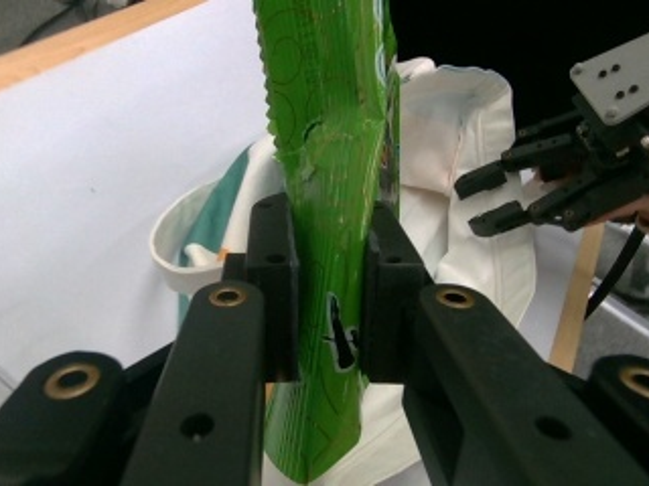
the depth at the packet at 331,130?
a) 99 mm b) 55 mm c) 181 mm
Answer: a
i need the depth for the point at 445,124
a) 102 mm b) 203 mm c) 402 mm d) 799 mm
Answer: c
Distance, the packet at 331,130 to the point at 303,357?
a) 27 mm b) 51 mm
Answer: b
